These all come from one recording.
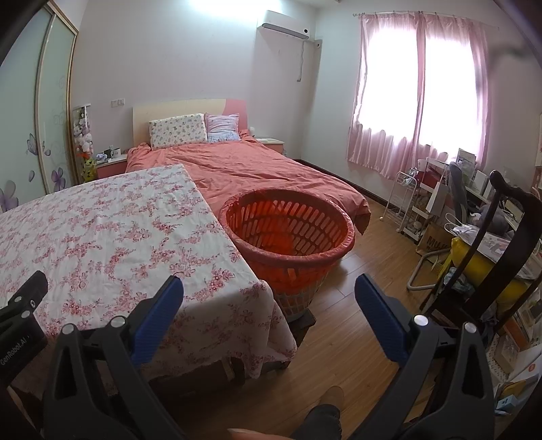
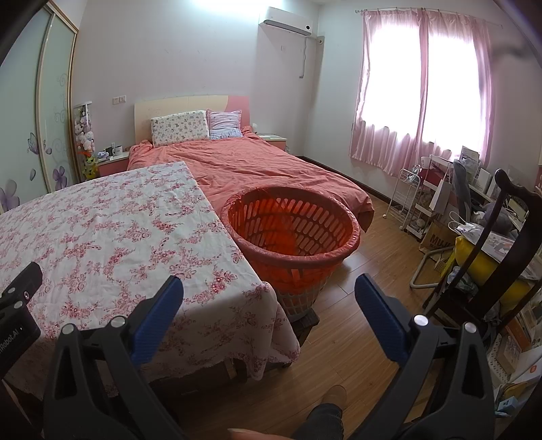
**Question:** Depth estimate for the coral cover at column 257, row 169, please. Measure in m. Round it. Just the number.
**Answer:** 1.4

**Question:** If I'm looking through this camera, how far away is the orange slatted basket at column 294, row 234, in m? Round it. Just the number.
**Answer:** 0.6

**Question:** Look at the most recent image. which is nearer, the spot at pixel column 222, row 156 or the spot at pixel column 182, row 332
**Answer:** spot at pixel column 182, row 332

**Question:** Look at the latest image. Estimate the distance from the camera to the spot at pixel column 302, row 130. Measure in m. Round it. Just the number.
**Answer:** 3.3

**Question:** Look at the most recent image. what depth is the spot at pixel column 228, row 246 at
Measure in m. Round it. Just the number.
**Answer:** 0.3

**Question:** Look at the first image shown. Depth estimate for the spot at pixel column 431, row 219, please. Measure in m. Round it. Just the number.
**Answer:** 1.5

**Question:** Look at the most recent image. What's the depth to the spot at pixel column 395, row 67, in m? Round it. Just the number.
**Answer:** 1.6

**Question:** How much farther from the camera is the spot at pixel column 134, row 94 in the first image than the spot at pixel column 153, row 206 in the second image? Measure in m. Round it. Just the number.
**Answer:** 1.4

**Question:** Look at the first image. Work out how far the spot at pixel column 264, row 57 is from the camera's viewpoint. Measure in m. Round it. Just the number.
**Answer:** 2.3

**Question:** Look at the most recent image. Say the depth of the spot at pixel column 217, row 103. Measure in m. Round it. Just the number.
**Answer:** 2.3

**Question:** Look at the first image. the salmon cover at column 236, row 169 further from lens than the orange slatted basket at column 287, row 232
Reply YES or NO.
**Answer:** YES

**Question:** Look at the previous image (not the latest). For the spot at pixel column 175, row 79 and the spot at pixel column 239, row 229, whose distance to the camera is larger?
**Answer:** spot at pixel column 175, row 79

